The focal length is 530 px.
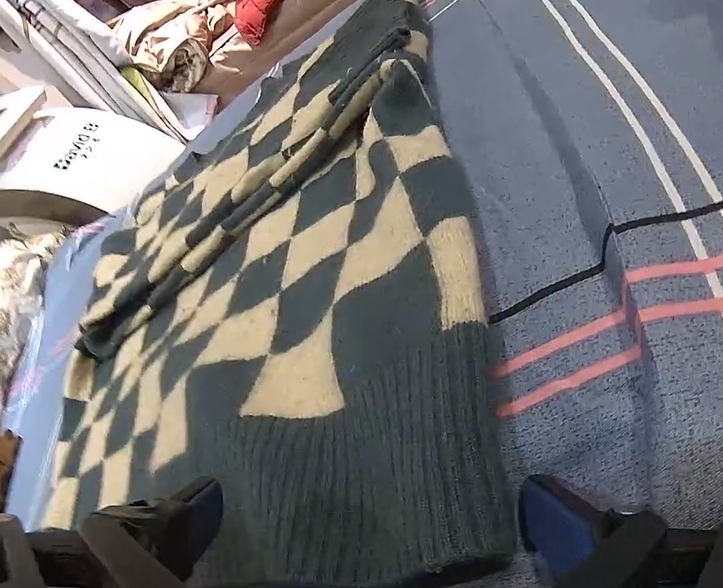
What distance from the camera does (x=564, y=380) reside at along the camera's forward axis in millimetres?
148

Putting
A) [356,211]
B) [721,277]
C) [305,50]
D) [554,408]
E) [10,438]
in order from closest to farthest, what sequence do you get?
1. [721,277]
2. [554,408]
3. [356,211]
4. [305,50]
5. [10,438]

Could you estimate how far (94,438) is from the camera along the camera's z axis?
1.310 ft

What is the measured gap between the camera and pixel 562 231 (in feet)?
0.586

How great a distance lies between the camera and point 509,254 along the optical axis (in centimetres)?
19.1

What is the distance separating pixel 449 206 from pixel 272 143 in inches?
9.43

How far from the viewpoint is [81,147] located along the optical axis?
3.689ft

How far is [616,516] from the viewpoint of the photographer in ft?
0.278

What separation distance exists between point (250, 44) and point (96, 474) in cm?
113.8

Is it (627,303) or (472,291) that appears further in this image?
(472,291)

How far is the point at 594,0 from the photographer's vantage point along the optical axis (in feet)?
0.788

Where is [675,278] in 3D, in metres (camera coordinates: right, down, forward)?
(0.087, -0.006, 0.133)

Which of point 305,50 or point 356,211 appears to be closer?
point 356,211

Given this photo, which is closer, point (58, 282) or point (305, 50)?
point (305, 50)

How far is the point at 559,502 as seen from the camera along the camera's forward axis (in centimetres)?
10.1

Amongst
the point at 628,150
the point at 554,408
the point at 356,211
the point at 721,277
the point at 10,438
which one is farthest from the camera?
the point at 10,438

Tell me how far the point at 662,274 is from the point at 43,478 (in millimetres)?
604

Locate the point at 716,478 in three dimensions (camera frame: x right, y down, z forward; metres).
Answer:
(0.082, 0.040, 0.100)

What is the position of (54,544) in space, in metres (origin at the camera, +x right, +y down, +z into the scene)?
(-0.051, 0.040, 0.071)

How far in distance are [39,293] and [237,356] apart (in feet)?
2.823

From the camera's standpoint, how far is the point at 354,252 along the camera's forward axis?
255 mm

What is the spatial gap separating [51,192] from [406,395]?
3.649 ft

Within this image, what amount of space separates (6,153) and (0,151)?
1.78 inches
